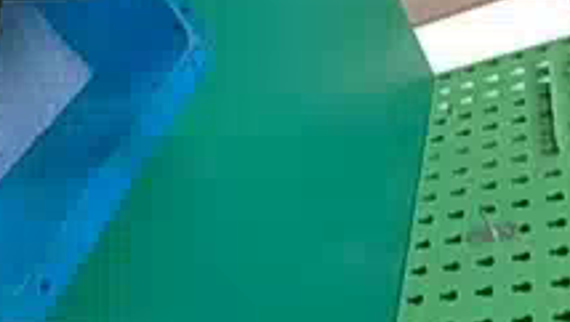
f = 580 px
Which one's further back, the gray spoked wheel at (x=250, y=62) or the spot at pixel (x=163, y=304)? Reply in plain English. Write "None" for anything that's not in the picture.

None

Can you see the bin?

yes

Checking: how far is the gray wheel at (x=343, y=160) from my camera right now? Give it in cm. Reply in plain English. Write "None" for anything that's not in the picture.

None

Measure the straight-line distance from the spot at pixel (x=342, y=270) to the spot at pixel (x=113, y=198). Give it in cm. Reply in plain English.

About 42.4 centimeters, straight-line.

